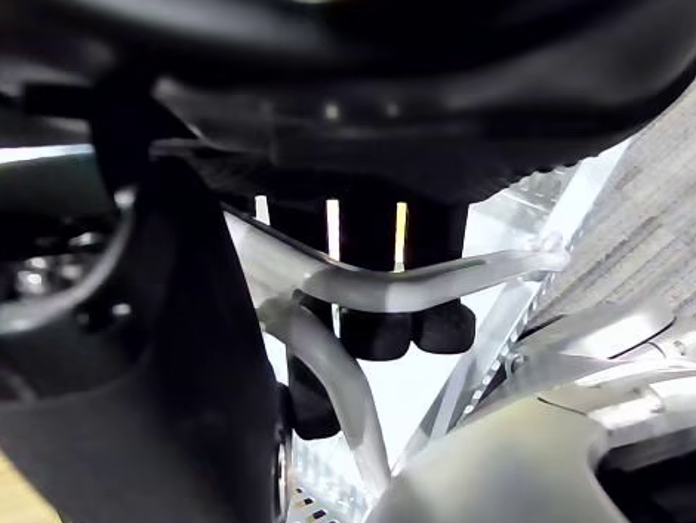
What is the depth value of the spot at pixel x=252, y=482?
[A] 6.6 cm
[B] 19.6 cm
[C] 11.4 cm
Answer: A
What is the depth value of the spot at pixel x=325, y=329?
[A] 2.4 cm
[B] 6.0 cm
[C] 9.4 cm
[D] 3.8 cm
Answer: C
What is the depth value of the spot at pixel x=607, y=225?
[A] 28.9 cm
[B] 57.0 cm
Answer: B
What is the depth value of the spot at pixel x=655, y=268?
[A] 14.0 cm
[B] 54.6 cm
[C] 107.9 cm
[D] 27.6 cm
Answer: B
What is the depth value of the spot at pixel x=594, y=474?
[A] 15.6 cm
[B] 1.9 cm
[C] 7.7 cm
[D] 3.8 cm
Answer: C
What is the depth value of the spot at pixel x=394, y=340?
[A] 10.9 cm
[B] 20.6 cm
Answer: A
